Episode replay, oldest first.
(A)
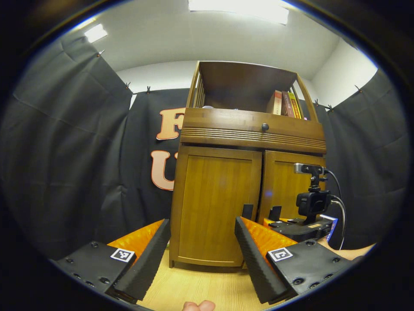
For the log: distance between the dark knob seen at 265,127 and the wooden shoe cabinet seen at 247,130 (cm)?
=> approx. 6.0 cm
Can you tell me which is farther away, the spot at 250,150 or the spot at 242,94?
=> the spot at 242,94
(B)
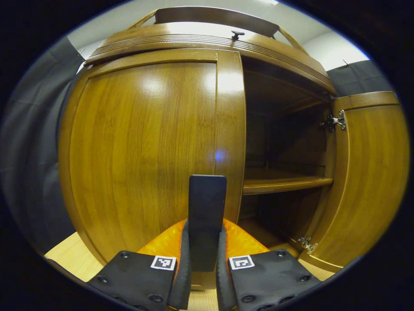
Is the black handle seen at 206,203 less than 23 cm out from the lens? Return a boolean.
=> true
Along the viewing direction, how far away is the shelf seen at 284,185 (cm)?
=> approx. 20.8 cm
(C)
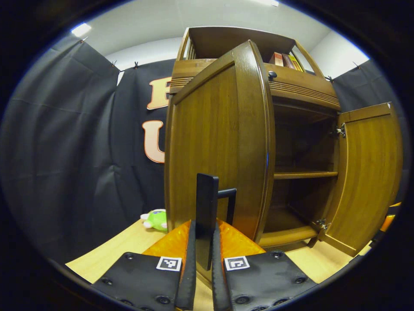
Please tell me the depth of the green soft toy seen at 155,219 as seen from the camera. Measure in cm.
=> approx. 54.7 cm
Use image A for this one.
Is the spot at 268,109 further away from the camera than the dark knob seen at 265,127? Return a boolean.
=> true
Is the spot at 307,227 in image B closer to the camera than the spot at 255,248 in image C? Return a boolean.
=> false
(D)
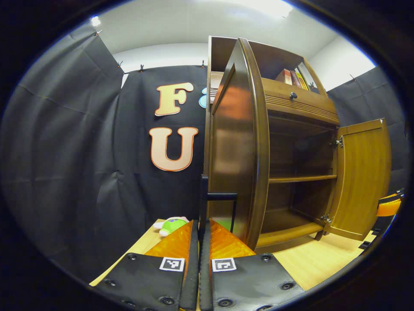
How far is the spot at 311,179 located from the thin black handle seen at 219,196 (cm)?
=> approx. 45.3 cm
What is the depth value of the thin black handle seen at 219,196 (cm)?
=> approx. 12.2 cm
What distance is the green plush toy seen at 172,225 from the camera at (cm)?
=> approx. 54.7 cm
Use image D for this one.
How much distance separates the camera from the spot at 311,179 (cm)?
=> approx. 38.5 cm
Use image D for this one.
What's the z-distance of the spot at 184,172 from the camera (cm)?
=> approx. 90.4 cm
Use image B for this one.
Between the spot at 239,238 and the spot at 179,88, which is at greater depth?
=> the spot at 179,88
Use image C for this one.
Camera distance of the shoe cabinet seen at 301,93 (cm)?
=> approx. 29.8 cm
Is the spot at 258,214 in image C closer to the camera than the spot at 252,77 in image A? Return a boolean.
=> true
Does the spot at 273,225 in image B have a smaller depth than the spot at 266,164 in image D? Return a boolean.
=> false
